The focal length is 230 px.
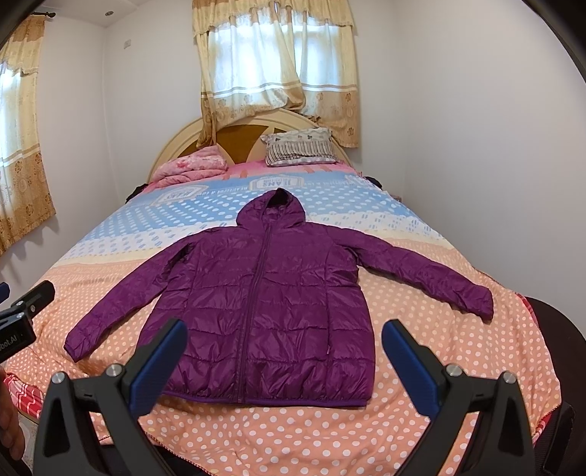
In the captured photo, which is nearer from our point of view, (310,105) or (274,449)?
(274,449)

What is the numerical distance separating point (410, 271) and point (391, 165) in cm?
188.3

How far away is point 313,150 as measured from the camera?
176.0 cm

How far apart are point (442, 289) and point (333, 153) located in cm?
158.6

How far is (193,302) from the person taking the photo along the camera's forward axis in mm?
420

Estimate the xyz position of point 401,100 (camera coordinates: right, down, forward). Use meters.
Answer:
(1.021, -1.298, 1.737)

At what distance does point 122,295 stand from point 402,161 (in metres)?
2.326

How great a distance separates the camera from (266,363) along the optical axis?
0.303 metres

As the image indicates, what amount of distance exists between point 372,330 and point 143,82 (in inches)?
101.06

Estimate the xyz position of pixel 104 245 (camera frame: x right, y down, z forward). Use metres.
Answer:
(-0.766, 0.016, 0.721)

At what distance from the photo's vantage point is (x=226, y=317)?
38.3 cm

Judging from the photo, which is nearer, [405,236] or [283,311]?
[283,311]

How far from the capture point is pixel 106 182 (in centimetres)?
179.3

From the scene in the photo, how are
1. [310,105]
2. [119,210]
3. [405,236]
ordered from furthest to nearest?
1. [310,105]
2. [119,210]
3. [405,236]

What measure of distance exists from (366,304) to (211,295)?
301 millimetres

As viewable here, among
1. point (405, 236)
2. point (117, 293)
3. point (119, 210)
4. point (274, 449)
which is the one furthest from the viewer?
point (119, 210)

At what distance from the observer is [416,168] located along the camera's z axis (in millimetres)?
1796

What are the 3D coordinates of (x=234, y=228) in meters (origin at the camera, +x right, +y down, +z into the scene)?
(-0.183, -0.032, 0.714)

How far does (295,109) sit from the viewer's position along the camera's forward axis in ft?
5.910

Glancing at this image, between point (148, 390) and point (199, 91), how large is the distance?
7.328ft

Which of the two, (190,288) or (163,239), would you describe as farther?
(163,239)

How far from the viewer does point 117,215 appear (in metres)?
1.059

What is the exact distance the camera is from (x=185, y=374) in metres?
0.279
